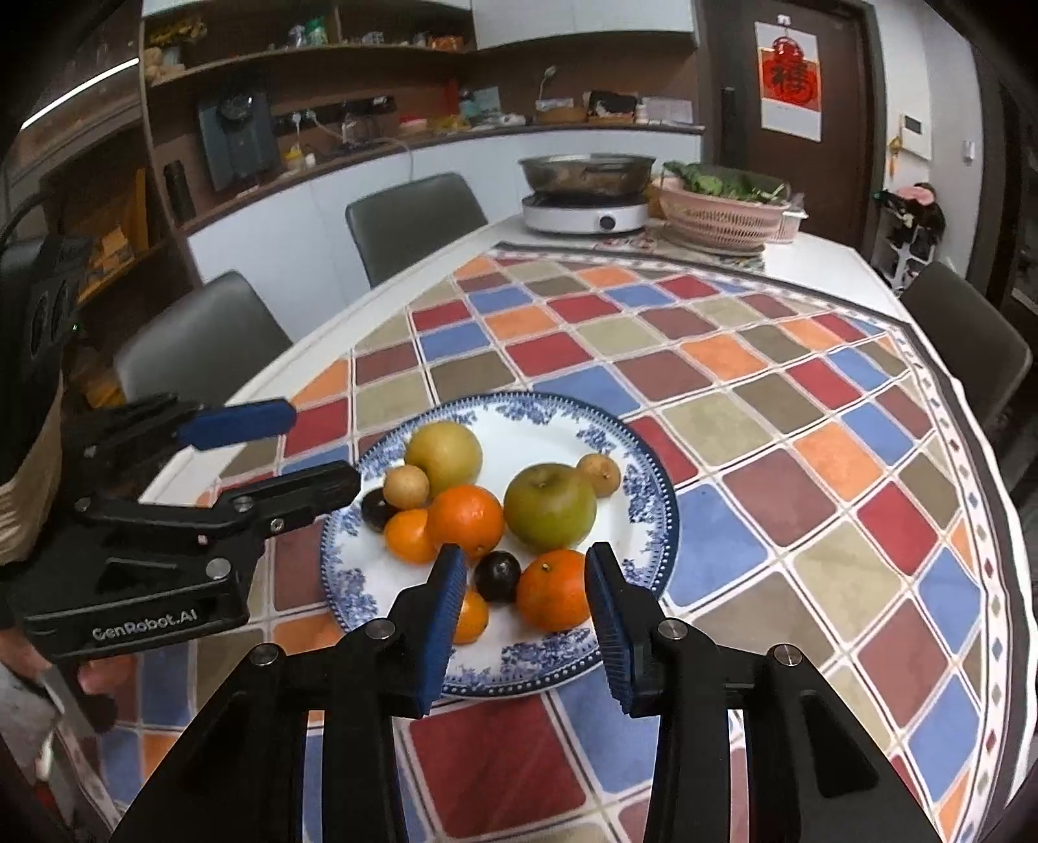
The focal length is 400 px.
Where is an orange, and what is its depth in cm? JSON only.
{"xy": [549, 595], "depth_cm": 17.0}
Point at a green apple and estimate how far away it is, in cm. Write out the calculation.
Position in the image: (549, 502)
Edges: (505, 515), (595, 497)
Apparent size = √((595 − 505)² + (515 − 497)²) = 92 px
True size ≈ 4.7 cm
Distance = focal length × true size ÷ apparent size = 400 × 4.7 ÷ 92 = 20.4 cm
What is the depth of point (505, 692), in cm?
15.5
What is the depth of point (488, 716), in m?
0.159
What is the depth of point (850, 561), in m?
0.182
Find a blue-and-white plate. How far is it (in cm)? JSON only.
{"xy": [520, 428], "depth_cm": 28.8}
